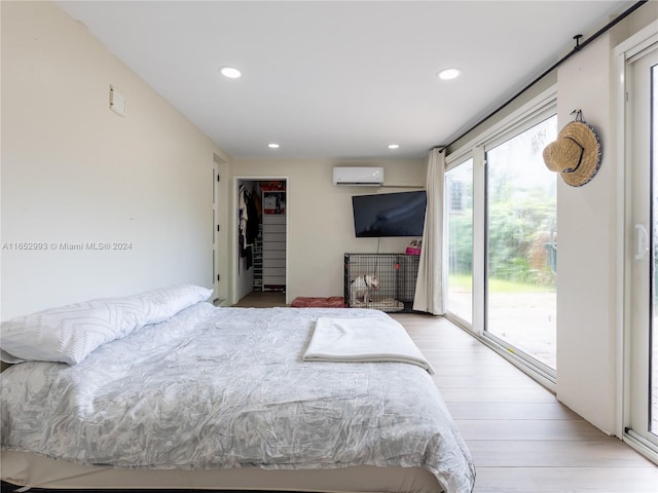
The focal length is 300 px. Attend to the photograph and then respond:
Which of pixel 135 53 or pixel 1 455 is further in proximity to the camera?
pixel 135 53

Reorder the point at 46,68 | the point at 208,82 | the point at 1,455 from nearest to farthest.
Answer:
the point at 1,455
the point at 46,68
the point at 208,82

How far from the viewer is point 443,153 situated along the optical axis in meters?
4.00

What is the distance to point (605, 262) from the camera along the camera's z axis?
164cm

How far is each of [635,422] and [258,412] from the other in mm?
1989

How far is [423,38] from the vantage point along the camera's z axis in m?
1.80

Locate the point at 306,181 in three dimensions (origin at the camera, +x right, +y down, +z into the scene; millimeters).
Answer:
(-346, -1022, 4656)

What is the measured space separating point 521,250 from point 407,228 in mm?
1938

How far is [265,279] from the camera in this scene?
6301 mm

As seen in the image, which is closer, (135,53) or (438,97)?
(135,53)

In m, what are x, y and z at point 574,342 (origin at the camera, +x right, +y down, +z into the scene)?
(1.53, 0.60, 1.85)

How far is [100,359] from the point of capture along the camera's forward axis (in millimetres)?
1214

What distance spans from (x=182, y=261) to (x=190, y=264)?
0.20m

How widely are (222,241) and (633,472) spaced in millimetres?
4292

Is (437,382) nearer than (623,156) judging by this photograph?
No

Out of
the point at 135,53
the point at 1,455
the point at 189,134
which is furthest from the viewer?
the point at 189,134

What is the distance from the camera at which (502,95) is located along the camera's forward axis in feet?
8.30

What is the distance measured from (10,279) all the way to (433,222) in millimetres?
4024

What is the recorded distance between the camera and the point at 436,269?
405cm

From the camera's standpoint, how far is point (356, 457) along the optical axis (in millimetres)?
984

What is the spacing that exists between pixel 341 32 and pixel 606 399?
101 inches

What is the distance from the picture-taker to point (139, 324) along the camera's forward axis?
4.94 feet

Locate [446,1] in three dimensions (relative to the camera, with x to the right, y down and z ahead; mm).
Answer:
(602, -1253, 1520)
